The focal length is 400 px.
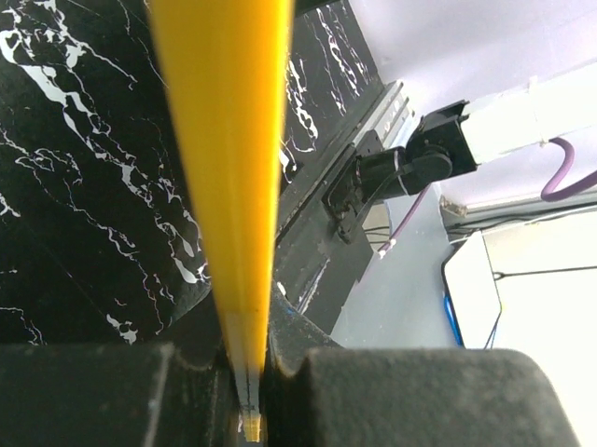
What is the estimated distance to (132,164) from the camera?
0.277m

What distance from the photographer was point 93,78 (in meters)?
0.263

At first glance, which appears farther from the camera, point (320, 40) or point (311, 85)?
point (320, 40)

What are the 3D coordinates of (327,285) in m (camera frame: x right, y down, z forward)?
(0.031, 0.069, 0.453)

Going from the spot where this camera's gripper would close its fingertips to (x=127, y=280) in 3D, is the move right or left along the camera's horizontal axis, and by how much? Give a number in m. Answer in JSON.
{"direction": "left", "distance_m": 0.096}

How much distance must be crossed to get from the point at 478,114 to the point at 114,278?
38.2cm

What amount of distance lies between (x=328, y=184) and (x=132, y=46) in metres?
0.272

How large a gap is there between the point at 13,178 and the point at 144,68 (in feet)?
0.444

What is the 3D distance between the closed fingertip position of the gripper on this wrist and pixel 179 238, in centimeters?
16.8

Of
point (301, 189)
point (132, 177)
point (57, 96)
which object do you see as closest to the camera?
point (57, 96)

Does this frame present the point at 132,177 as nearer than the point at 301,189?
Yes

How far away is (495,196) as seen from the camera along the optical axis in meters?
0.809

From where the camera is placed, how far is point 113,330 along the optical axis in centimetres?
24.5

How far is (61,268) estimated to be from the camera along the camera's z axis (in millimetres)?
225

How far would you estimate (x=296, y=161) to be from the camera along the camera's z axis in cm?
44.7

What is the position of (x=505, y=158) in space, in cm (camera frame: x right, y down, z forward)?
(36.4, -11.5, 75.6)

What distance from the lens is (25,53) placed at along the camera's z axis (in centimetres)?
22.8

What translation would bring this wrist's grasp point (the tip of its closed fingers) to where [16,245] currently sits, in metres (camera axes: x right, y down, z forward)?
(-0.138, -0.007, 0.059)

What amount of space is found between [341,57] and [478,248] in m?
0.575

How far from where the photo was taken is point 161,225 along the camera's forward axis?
289mm

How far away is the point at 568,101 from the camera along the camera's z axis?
395 millimetres

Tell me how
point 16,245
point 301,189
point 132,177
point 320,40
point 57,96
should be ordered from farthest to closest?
point 320,40 → point 301,189 → point 132,177 → point 57,96 → point 16,245

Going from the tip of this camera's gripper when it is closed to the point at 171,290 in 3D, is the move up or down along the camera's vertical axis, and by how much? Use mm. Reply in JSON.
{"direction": "down", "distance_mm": 29}

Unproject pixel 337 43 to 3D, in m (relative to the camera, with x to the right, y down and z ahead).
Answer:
(0.054, -0.256, 0.581)

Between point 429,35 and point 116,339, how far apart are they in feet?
2.195

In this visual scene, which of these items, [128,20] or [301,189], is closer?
[128,20]
